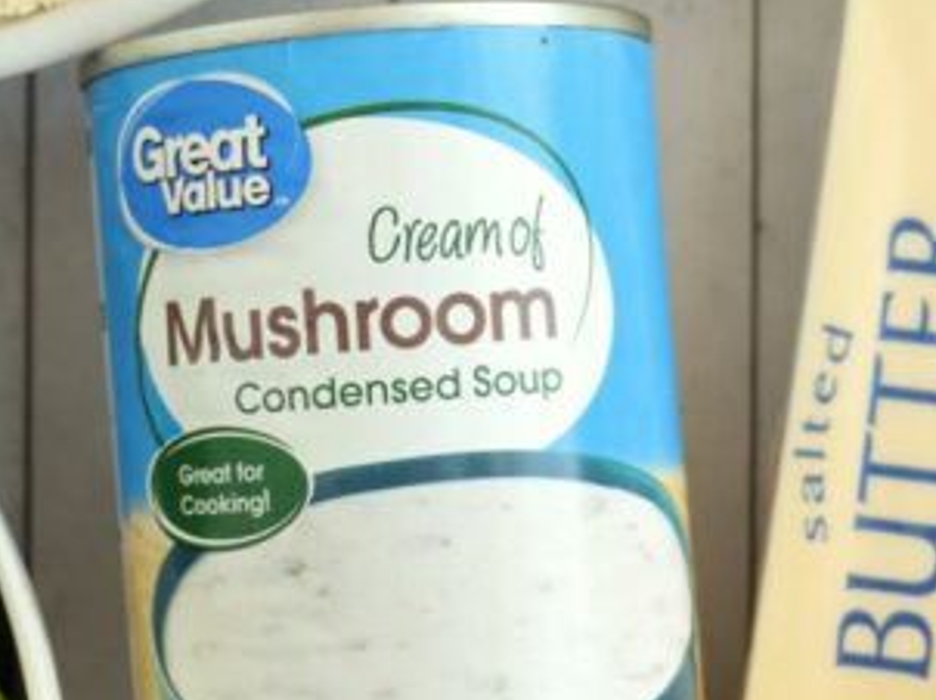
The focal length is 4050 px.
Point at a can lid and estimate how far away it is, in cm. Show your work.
Position in the image: (373, 26)
Edges: (82, 66), (640, 13)
Apparent size = √((640 − 82)² + (66 − 13)²) = 561 px
Physical size ≈ 6.2 cm
Distance from the camera = focal length × physical size / apparent size = 4050 × 6.2 / 561 = 44.8 cm
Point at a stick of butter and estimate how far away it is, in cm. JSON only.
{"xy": [928, 428], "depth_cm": 48.7}
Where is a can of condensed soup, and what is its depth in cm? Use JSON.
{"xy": [398, 469], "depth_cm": 44.6}
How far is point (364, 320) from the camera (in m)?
0.45
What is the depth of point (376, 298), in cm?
44.5
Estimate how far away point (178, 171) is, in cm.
44.9
